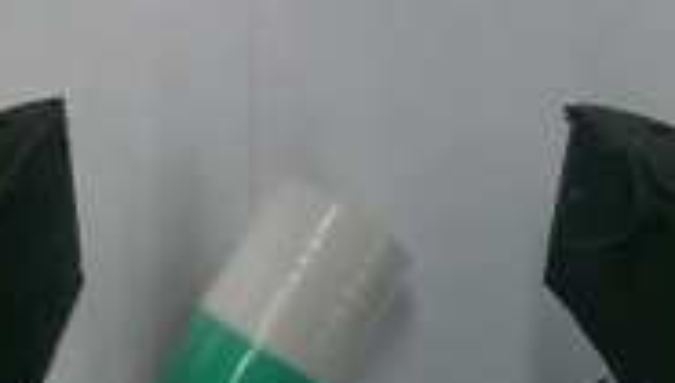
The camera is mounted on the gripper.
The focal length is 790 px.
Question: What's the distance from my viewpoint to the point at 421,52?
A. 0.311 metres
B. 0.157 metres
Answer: B. 0.157 metres

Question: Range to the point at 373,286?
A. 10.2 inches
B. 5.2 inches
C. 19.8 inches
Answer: B. 5.2 inches

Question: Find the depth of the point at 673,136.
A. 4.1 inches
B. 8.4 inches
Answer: A. 4.1 inches

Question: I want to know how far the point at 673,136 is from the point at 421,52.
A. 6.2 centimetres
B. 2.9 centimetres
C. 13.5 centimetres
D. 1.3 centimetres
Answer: A. 6.2 centimetres

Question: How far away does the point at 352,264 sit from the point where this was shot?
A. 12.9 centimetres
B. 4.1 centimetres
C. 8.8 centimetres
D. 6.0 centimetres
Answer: A. 12.9 centimetres

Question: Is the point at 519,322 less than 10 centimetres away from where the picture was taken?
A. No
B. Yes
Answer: A. No

